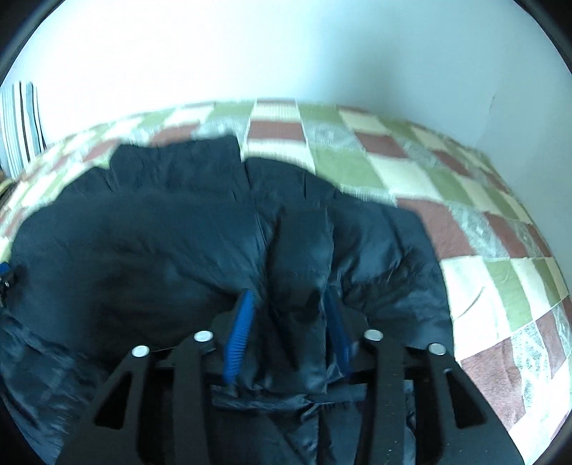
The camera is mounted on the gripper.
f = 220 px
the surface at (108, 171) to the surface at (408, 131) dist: 621 millimeters
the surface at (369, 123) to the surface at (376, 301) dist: 441 millimeters
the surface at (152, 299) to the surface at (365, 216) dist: 182 millimeters
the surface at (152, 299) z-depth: 126 millimeters
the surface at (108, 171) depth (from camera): 216 millimeters
